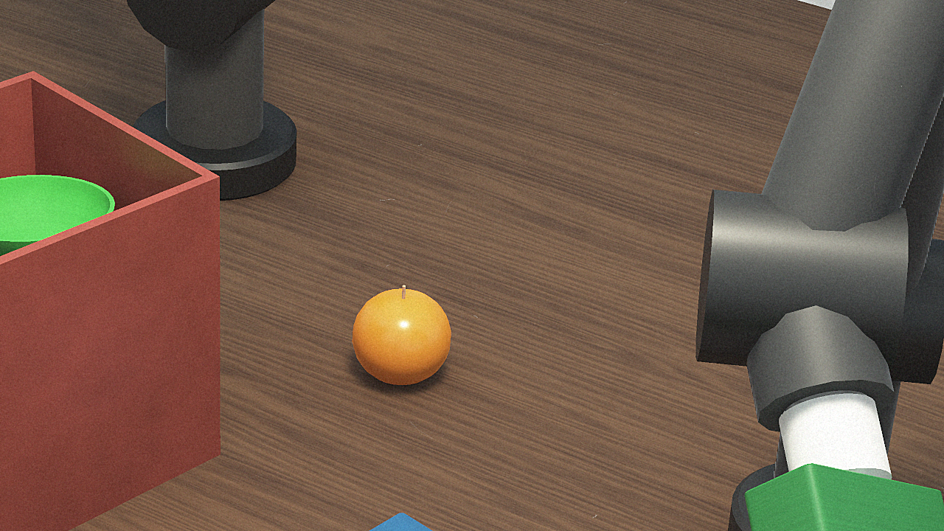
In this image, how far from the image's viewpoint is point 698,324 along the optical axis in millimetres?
1217

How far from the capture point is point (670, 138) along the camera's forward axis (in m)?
2.033

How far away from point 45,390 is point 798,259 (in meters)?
0.524

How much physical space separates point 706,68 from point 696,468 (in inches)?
25.75

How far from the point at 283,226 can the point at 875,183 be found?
78.8cm

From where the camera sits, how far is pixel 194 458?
1.564 metres

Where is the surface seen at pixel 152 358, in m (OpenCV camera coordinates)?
(-0.210, 0.061, 1.492)

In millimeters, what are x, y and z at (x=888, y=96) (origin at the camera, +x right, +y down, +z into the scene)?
(211, -86, 1154)

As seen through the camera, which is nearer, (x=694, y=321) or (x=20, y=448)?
(x=20, y=448)

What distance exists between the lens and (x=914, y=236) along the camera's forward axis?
1.334 meters

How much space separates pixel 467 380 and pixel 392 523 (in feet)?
0.608

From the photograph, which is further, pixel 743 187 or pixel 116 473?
pixel 743 187

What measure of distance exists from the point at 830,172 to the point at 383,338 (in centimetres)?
54.3

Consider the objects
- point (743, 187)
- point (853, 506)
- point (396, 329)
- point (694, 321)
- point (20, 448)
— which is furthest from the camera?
point (743, 187)

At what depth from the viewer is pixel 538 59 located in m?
2.158

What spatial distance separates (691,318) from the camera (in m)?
1.771

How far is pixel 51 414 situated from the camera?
1.444 meters

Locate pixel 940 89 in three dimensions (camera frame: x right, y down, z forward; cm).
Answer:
(24.1, -9.0, 117.0)

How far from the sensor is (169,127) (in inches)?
75.15

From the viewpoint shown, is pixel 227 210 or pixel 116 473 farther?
pixel 227 210

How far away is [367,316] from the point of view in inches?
64.68

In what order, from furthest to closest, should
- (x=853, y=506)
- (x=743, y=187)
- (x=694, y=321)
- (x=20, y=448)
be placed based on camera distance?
(x=743, y=187)
(x=694, y=321)
(x=20, y=448)
(x=853, y=506)

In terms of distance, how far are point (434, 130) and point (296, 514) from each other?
575 mm
